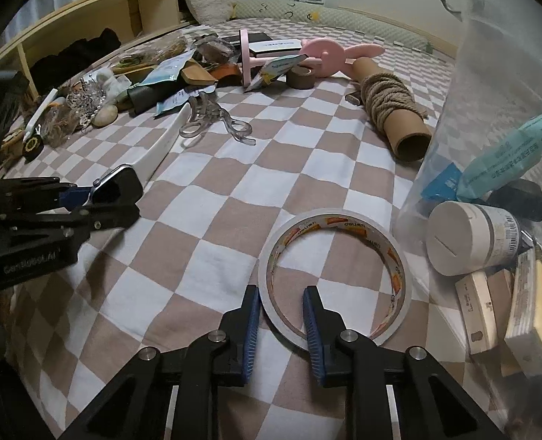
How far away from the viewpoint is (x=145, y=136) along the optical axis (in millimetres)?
230

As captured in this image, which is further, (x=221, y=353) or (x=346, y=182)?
(x=346, y=182)

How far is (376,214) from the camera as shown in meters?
0.16

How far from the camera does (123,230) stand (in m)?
0.15

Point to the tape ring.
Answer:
(332, 218)

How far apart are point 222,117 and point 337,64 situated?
206 mm

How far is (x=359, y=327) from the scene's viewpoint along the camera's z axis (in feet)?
0.36

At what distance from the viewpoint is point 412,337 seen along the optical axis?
0.10 metres

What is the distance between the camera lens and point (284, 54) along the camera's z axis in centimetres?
29.1

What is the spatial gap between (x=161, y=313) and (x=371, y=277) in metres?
0.12

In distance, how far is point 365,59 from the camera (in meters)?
0.26

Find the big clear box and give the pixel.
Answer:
(485, 71)

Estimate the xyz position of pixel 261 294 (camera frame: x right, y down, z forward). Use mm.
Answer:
(-5, 38, 114)

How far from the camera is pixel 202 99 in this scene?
23.4 cm

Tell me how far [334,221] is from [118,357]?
0.16 meters

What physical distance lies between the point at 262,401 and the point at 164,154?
0.21 m

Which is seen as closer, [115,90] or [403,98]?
[403,98]

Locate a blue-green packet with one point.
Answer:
[511,153]

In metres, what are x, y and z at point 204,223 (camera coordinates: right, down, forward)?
(-0.044, 0.002, 0.150)

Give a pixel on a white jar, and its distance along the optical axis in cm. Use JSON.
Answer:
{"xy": [462, 239], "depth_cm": 10.1}

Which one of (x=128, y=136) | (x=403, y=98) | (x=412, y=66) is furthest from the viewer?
(x=412, y=66)
